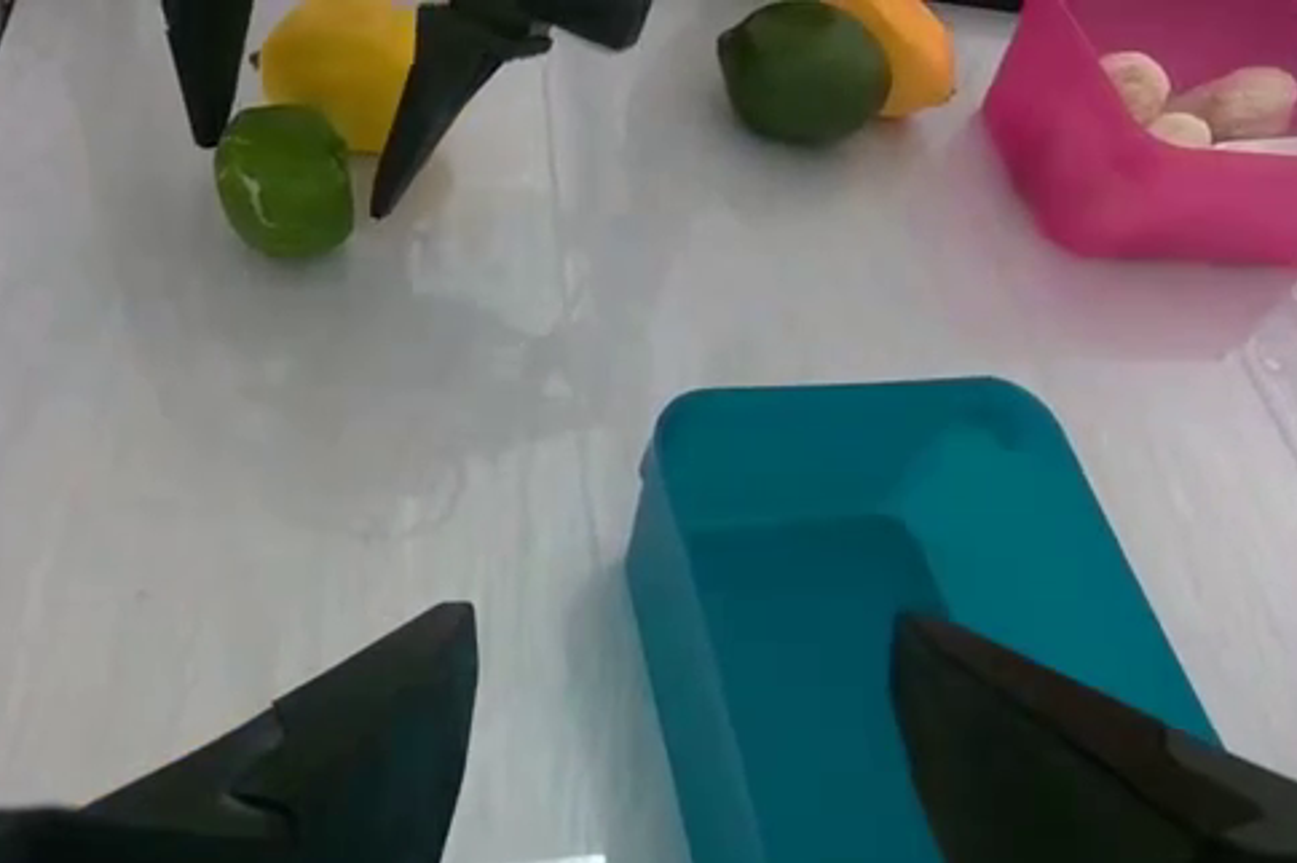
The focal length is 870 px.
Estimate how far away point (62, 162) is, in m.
0.313
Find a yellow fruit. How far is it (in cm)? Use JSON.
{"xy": [341, 44], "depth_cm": 30.3}
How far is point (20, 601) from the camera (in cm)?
23.4
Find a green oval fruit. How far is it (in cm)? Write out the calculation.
Position in the image: (280, 159)
Endpoints: (284, 105), (284, 255)
Size in the image = 255 - 105 = 150 px
Real size ~ 4.9 cm
Depth = focal length * real size / size in the image = 870 * 4.9 / 150 = 28.4 cm
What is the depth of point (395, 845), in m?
0.075
